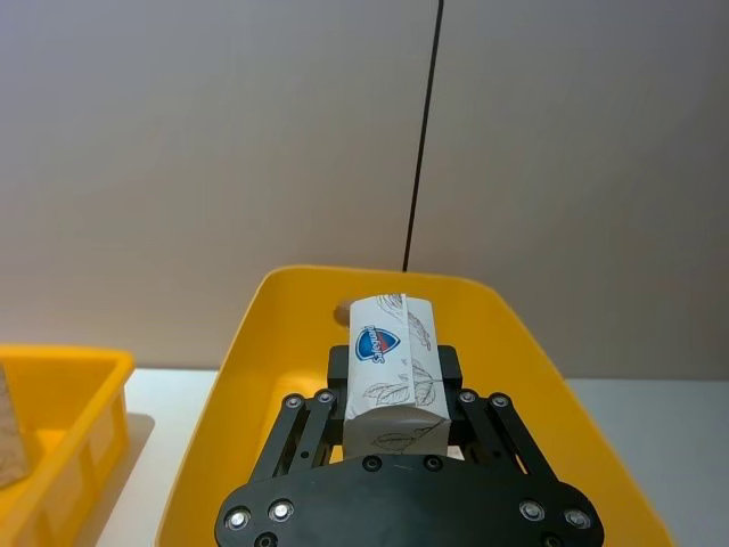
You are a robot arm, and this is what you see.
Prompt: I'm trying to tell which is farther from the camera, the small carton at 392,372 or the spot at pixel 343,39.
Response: The spot at pixel 343,39

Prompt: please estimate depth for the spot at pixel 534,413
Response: 30 centimeters

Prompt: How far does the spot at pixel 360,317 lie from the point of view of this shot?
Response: 17 centimeters

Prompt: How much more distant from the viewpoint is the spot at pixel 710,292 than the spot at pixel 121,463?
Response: 13 centimeters

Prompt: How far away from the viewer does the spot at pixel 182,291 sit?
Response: 41 centimeters

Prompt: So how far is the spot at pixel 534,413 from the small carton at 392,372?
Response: 19 centimeters

